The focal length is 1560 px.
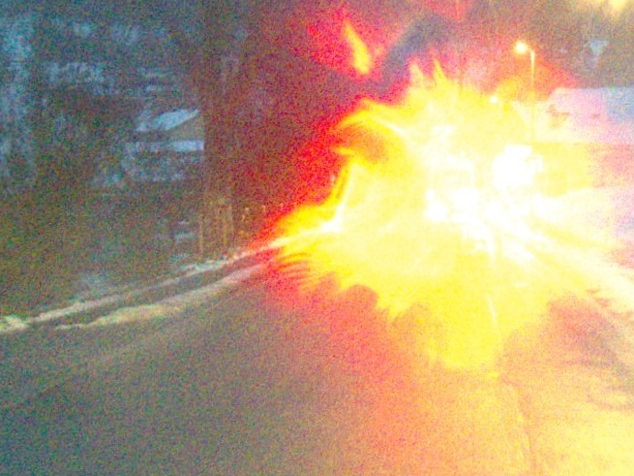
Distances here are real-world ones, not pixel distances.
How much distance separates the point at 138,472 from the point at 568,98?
64.3 metres

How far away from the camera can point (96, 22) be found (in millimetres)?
44983

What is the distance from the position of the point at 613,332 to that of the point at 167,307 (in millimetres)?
7250

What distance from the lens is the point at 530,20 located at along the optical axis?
233ft

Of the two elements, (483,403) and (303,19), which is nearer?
(483,403)

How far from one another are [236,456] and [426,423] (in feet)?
4.85

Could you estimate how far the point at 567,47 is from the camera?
7105 centimetres

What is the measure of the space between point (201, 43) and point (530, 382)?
3551 cm

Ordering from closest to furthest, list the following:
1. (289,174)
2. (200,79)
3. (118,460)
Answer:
(118,460) → (200,79) → (289,174)

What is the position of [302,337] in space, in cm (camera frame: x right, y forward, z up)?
(-14, 1655, -99)

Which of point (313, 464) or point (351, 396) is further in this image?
point (351, 396)

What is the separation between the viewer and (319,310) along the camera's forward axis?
19523 mm

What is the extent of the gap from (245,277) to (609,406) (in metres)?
18.7

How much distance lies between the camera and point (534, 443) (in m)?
9.21

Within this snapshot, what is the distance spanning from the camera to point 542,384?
12.4 m

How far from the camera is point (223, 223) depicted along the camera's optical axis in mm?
46360

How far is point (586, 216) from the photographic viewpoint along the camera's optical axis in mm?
71399

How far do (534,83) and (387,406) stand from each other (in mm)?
61859

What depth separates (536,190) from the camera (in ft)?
236

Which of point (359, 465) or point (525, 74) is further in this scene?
point (525, 74)

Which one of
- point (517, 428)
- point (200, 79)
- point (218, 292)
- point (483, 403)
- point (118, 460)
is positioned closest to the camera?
point (118, 460)

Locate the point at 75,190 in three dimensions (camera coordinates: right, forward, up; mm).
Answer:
(-4328, 29083, 832)

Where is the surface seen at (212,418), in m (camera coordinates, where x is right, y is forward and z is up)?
(-0.68, 10.54, -1.13)
